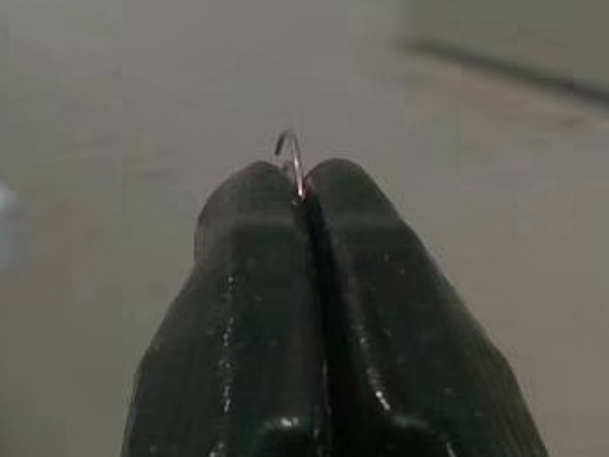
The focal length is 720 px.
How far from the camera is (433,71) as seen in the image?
35.8 centimetres

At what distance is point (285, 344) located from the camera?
0.208 feet

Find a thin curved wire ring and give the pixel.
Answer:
(288, 154)

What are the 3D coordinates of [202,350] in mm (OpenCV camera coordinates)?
(-9, 10, 63)

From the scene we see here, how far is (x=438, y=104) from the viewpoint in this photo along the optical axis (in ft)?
1.190

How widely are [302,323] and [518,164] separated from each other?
1.008 feet

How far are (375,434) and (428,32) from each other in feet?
1.036

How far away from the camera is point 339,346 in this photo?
2.61 inches

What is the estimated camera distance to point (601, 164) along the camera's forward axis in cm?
33.3

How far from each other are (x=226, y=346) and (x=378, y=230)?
0.074 ft

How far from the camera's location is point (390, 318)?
0.218 ft

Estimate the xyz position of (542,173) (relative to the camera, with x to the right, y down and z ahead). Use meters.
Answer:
(0.112, -0.027, 0.349)

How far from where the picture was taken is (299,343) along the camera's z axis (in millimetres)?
64

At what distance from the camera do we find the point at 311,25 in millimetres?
384
